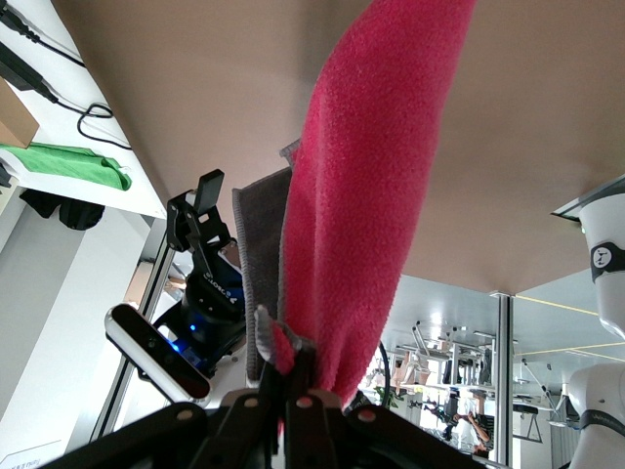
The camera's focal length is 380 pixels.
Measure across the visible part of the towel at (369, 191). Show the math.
Physical size ≈ 6.4 cm
Edge pixels: (293, 172), (421, 205)
Size in pixels = sqrt((421 - 293)^2 + (205 - 172)^2) = 132 px
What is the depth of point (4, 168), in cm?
115.0
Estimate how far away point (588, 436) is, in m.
0.56
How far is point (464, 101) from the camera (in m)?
0.56
